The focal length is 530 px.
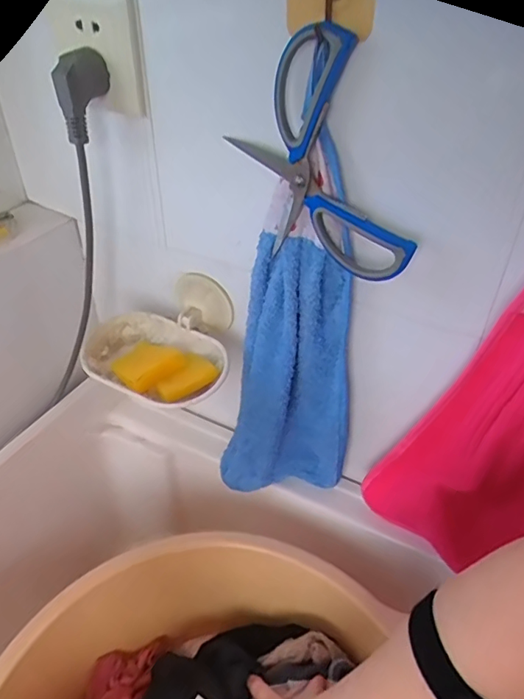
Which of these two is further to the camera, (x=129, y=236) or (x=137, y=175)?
(x=129, y=236)

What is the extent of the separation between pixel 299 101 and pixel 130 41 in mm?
148

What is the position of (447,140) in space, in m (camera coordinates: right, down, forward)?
(0.120, -0.135, 0.343)

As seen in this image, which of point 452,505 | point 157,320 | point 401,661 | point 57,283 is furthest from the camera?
point 57,283

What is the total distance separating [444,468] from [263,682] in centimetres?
25.4

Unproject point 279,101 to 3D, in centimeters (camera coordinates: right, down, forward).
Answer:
(1.2, -17.3, 37.2)

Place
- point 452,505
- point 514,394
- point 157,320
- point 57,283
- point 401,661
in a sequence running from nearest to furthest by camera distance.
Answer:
point 401,661
point 514,394
point 452,505
point 157,320
point 57,283

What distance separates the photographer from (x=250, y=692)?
1.577ft

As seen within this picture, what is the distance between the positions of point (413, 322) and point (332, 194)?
0.123 m

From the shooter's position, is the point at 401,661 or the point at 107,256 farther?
the point at 107,256

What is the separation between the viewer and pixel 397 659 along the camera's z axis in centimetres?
32.0

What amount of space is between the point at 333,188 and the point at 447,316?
0.439 feet

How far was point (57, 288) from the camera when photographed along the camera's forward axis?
0.591m

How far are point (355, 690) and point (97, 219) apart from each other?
471 millimetres

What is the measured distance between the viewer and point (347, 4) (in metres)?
0.337

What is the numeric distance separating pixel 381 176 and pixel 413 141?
74 mm

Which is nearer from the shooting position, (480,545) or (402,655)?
(402,655)

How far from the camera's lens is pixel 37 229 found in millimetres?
547

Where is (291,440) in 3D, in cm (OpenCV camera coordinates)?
(3.1, 9.8, 57.2)

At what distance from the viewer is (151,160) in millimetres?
473

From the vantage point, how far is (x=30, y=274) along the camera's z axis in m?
0.565

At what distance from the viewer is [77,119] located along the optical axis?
43.3cm

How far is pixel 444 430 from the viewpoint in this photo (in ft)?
1.486
